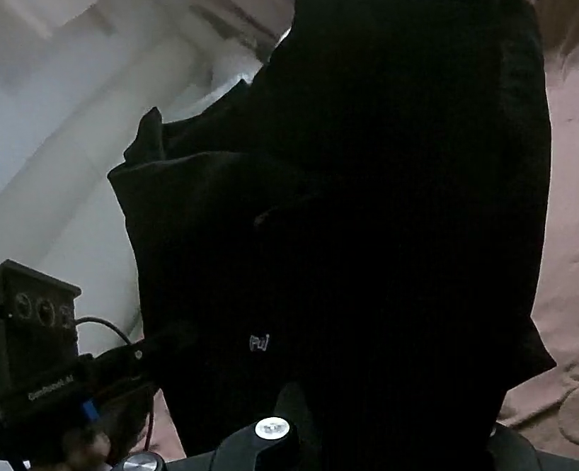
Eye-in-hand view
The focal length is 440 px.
quick q: the point at [35, 21] farther from cam than the point at [267, 3]?
no
Along the viewing direction, how far away is the point at [90, 195]? Round it.
approximately 1.3 metres
distance from camera to the point at [65, 48]? Round it.
approximately 1.3 metres
Checking: how far is the point at [127, 283] from my camera right now? Round it.
approximately 1.3 metres
How far are the point at [267, 3] and the point at [35, 21] from each other? Round it.
approximately 0.9 metres
Tell me how far into the scene the point at [85, 160] sits, measured from the camera. Round it.
approximately 1.3 metres
